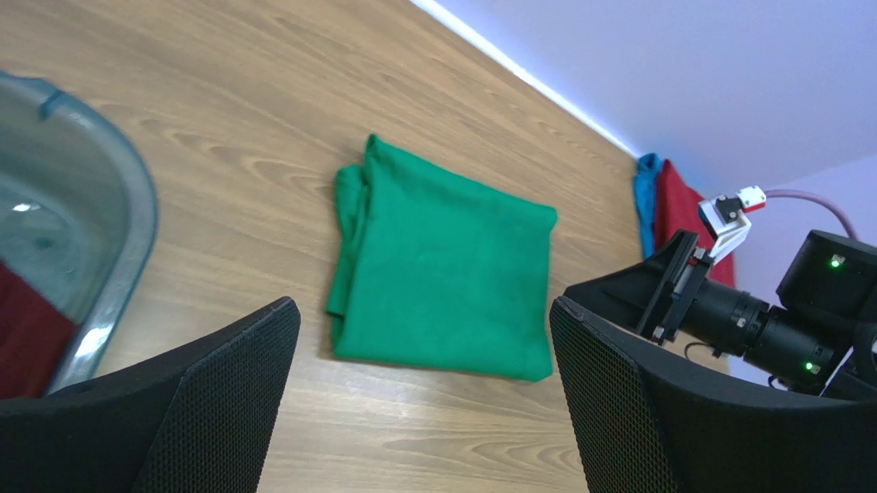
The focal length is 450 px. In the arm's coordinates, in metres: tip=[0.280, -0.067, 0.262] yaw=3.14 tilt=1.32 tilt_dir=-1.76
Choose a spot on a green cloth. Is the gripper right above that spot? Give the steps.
Green cloth: at (436, 303)
Going straight down, the gripper lands at: (241, 379)
Gap right in the picture ≈ 0.164 m
Gap up in the picture ≈ 0.081 m
Picture right, in the arm's axes = (cos(yaw), sin(yaw)) = (cos(3.14), sin(3.14)) = (-1.000, 0.002)
Picture up, in the arm's axes = (-sin(yaw), cos(yaw)) = (-0.002, -1.000)
Move = gap right × picture right + gap up × picture up = 0.164 × (-1.000, 0.002) + 0.081 × (-0.002, -1.000) = (-0.164, -0.081) m
Goal = tip + move = (0.280, -0.067) + (-0.164, -0.081) = (0.116, -0.148) m
Distance to move = √((-0.164)² + (-0.081)²) = 0.183 m
Lined up (within 0.02 m)? 0.183 ≥ 0.02, so no
